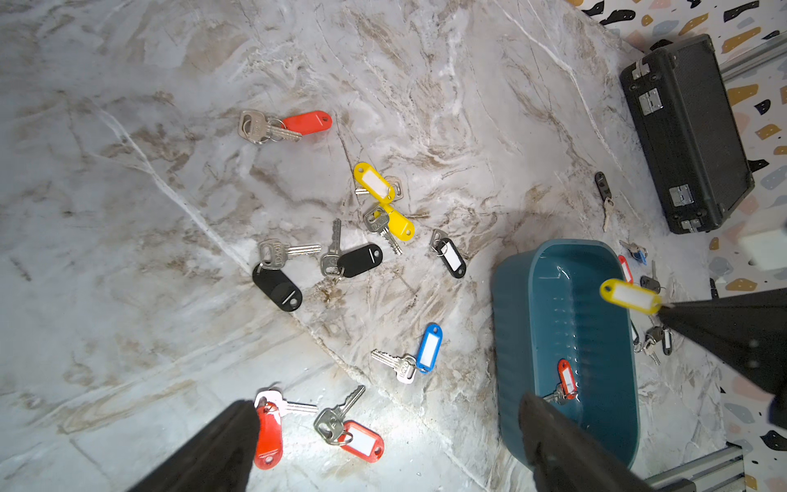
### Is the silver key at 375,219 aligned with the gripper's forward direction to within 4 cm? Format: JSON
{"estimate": true}

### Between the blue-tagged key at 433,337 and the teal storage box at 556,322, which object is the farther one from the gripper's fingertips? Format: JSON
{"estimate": "teal storage box"}

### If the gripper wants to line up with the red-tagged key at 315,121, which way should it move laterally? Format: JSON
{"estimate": "left"}

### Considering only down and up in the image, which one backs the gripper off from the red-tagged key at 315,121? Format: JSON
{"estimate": "down"}

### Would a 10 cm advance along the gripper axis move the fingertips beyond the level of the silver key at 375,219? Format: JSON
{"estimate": false}

